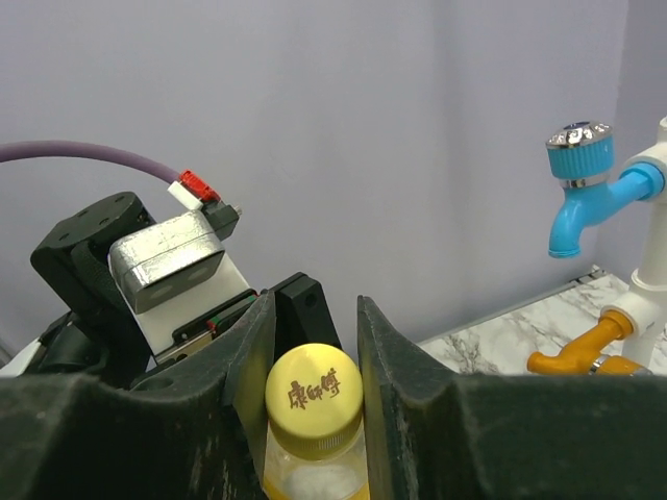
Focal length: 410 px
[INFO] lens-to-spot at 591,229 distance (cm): 81
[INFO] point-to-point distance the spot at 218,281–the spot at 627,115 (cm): 74
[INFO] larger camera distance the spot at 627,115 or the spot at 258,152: spot at 627,115
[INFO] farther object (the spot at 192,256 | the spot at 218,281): spot at 218,281
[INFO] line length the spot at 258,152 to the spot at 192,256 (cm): 41
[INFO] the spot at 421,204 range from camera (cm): 66
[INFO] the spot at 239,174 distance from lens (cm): 56
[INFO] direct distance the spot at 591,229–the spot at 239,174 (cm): 69
